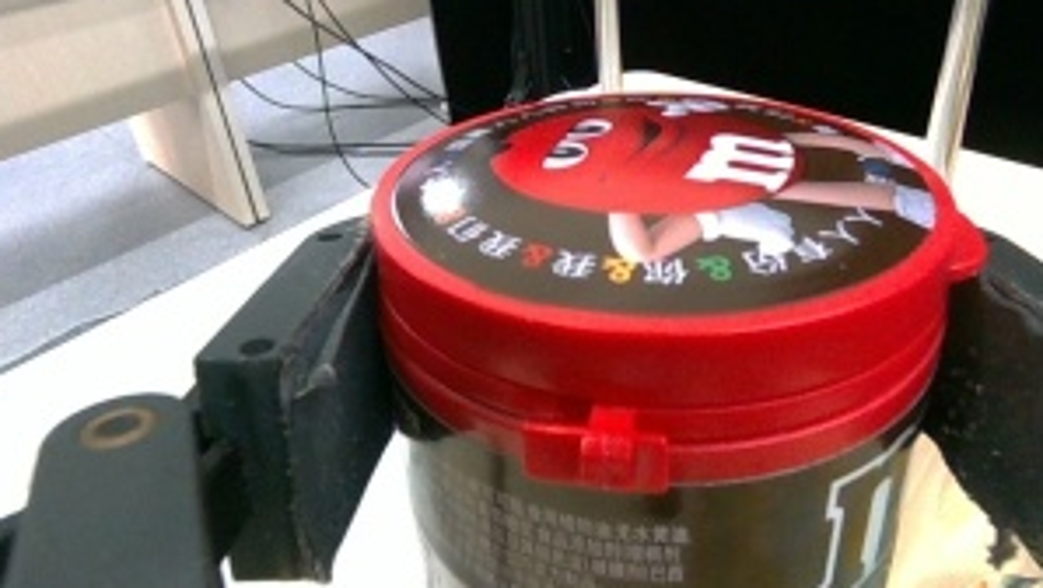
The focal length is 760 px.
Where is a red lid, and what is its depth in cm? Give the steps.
Location: (673, 260)
Opposite edges: (383, 292), (946, 292)
Apparent span = 946 - 383 = 563 px
True span ≈ 5.6 cm
Distance from the camera = focal length · true span / apparent span = 760 · 5.6 / 563 = 7.6 cm
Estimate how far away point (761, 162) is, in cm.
9.0
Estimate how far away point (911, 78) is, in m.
1.033
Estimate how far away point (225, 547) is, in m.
0.068
